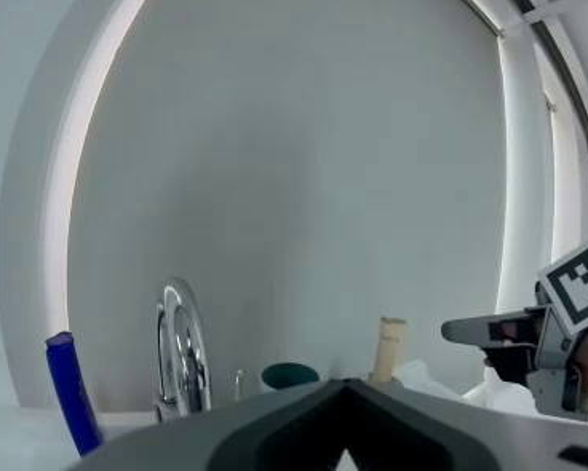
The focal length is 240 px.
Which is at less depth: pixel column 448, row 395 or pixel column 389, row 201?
pixel column 448, row 395
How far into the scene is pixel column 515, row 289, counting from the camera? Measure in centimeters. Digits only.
77.5
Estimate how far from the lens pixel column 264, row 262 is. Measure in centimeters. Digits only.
48.3
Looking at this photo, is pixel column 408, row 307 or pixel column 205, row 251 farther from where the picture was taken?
pixel column 408, row 307
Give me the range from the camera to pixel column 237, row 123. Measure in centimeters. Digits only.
46.7
